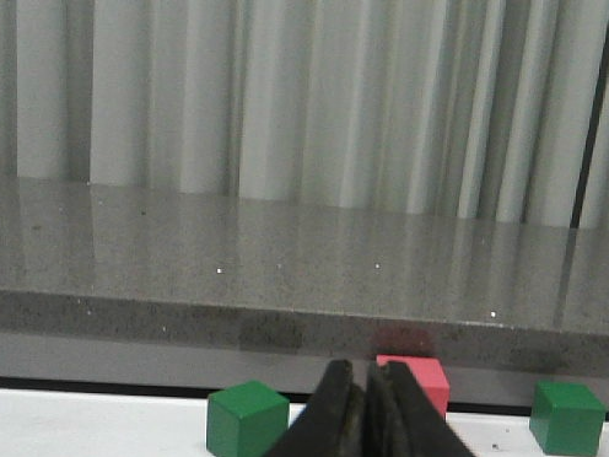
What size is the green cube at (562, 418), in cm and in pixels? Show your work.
Physical span ≈ 6.5 cm
Opposite edges: (531, 416), (603, 422)
Span in pixels = √((603 - 531)² + (422 - 416)²) = 72 px
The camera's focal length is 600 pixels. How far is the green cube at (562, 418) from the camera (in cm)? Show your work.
Distance = focal length × physical span / span in pixels = 600 × 6.5 / 72 = 54.2 cm
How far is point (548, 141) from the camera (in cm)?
120.5
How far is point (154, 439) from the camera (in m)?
0.511
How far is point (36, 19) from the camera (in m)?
1.068
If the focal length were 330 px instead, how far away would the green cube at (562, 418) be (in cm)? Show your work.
Distance = focal length × physical span / span in pixels = 330 × 6.5 / 72 = 29.8 cm
